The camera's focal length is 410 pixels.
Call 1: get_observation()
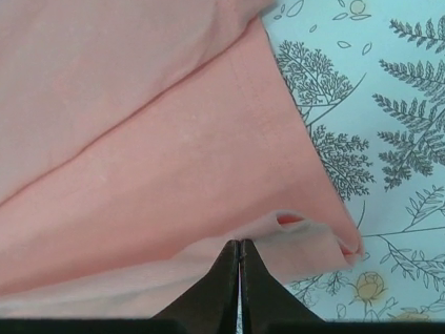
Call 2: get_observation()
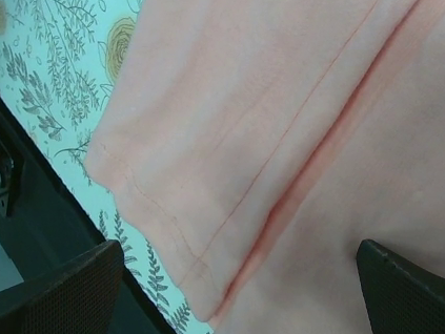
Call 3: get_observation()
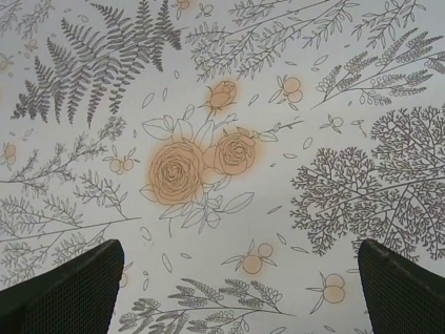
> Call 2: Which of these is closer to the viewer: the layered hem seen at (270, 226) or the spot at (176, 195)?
the layered hem seen at (270, 226)
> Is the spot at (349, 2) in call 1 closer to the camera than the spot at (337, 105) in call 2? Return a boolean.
false
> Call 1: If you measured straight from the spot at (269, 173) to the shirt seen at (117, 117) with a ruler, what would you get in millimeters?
100 mm
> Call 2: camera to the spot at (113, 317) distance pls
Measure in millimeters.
283 mm
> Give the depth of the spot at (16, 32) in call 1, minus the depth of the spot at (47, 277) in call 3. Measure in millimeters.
163 mm
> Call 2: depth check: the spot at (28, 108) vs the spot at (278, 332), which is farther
the spot at (28, 108)
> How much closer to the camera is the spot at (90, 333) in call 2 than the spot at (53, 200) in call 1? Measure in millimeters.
173 mm
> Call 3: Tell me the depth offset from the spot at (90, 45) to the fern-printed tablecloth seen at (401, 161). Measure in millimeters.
-114 mm
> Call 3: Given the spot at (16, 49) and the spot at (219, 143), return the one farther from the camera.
the spot at (16, 49)
